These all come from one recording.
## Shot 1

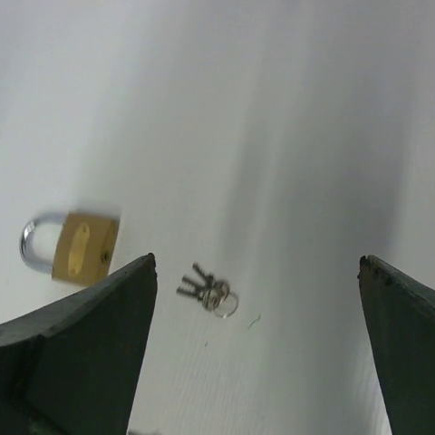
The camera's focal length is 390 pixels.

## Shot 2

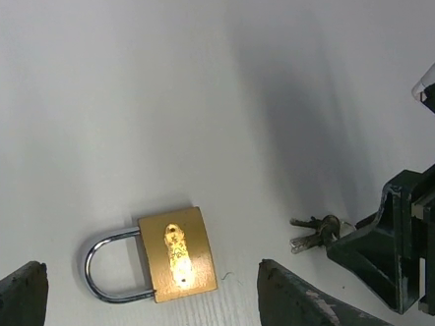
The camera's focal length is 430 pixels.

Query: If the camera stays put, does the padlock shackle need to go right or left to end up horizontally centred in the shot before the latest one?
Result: Right
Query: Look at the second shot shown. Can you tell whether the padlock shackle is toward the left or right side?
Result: Left
